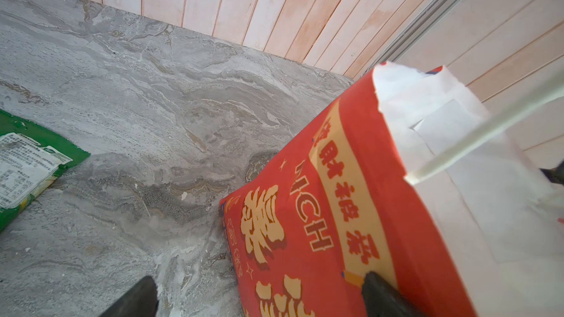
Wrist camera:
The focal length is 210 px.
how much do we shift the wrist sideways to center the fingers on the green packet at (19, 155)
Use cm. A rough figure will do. That's 25 cm to the left.
